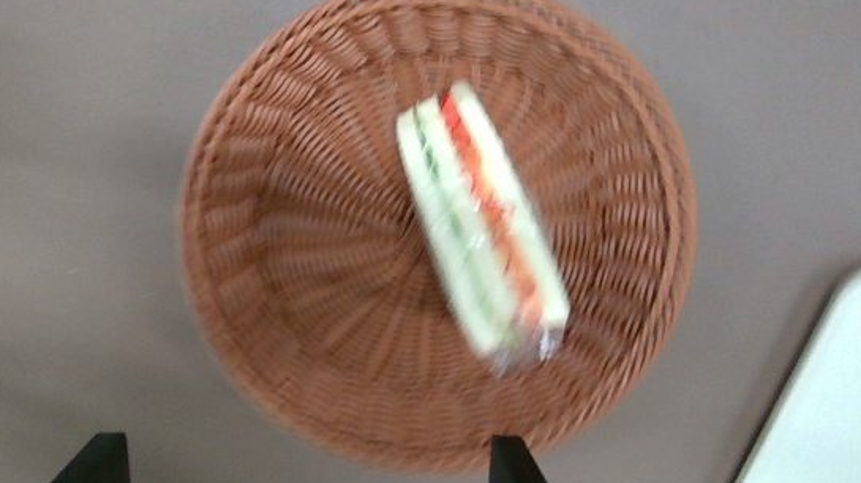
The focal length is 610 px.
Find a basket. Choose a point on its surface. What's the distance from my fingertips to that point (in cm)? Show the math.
Where the fingertips would meet: pixel (314, 442), depth ~ 16.3 cm
Basket: pixel (318, 297), depth ~ 40.7 cm
Ahead = object depth - fingertip depth = 40.7 - 16.3 = 24.4 cm
Right of the fingertips ~ -1.5 cm
Down from the fingertips ~ -1.9 cm
Straight-line distance = sqrt(ahead**2 + right**2 + down**2) = sqrt(24.4**2 + (-1.5)**2 + (-1.9)**2) = 24.5 cm
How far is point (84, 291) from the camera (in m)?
0.432
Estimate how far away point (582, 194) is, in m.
0.377
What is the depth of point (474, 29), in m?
0.334
